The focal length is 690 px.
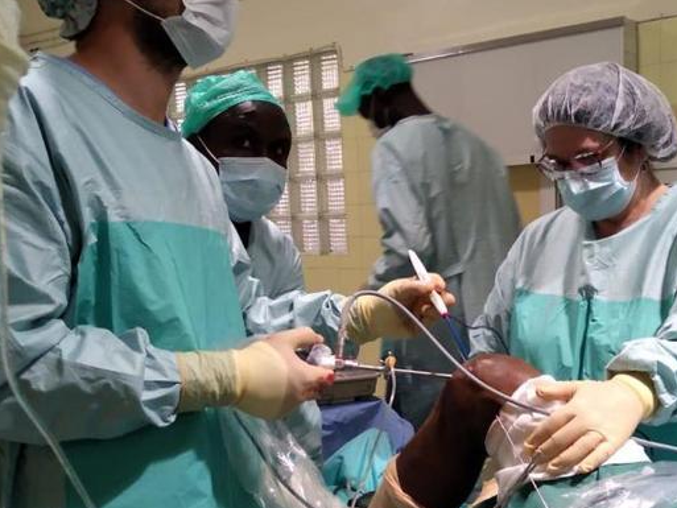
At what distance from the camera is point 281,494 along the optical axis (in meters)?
1.03

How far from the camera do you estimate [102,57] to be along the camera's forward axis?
947 millimetres

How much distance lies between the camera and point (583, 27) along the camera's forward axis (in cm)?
238

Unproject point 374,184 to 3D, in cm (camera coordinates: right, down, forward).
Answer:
(11, -22, 214)

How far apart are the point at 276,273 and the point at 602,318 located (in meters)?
1.00

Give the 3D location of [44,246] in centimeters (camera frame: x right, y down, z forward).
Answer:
(-31, -1, 79)

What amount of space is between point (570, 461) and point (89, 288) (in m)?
0.65

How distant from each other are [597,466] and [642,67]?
191 centimetres

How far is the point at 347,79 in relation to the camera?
329 cm

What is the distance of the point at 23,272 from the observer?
77cm

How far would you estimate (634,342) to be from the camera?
992mm

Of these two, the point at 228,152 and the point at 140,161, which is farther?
the point at 228,152

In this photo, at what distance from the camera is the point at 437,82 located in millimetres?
2829

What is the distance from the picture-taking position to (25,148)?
0.80m

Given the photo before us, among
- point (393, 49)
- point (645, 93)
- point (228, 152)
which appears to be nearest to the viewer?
point (645, 93)

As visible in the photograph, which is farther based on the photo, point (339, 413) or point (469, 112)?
point (469, 112)

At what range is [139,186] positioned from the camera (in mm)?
883

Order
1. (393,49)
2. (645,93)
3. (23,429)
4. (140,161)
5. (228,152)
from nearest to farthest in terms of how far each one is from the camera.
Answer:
(23,429) → (140,161) → (645,93) → (228,152) → (393,49)

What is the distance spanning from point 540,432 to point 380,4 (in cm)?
261

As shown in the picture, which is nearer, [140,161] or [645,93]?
[140,161]

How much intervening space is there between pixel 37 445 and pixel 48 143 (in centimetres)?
34

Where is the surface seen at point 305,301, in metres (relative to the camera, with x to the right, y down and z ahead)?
(-0.06, 0.09, 1.36)

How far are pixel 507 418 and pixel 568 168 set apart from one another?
0.53 metres
